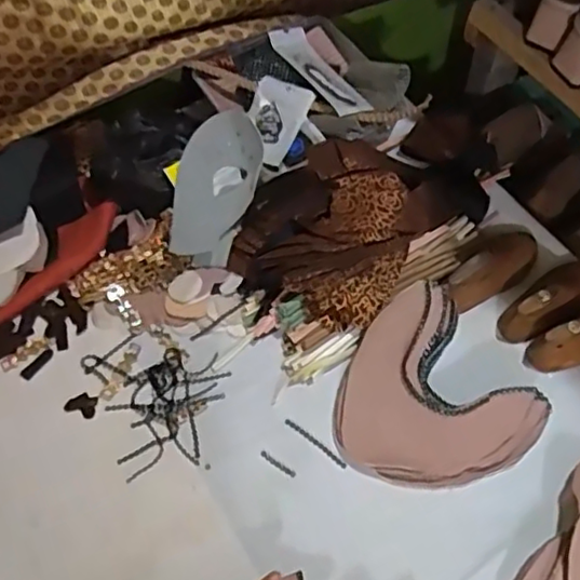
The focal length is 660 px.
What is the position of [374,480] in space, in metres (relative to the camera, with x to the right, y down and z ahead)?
(0.078, 0.174, 0.615)

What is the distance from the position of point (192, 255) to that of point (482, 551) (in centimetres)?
39.7

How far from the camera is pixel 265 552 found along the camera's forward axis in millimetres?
587

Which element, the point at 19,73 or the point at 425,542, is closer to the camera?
the point at 425,542

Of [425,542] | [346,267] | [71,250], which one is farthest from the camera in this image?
[71,250]

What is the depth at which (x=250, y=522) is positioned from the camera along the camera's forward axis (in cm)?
60.1

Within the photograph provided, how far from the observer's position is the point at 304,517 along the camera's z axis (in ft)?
1.979

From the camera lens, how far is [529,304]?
64.4 cm

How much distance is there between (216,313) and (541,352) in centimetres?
33.2

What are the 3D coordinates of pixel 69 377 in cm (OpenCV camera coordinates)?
(-21.8, 8.6, 66.3)

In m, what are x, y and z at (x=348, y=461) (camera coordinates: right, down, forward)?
(0.055, 0.160, 0.625)

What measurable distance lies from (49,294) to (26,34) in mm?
281

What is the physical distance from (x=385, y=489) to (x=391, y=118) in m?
0.396

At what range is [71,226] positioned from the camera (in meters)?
0.734

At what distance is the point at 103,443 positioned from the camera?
0.633 metres

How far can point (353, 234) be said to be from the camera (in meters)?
0.661

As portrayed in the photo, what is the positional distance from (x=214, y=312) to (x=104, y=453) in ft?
0.561

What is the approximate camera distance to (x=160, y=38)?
2.583 feet

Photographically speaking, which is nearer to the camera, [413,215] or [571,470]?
[571,470]

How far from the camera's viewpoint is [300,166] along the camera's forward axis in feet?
2.333

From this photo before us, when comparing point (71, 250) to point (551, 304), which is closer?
point (551, 304)

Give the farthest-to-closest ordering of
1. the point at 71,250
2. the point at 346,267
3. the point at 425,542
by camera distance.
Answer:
1. the point at 71,250
2. the point at 346,267
3. the point at 425,542

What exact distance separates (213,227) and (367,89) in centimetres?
26.0
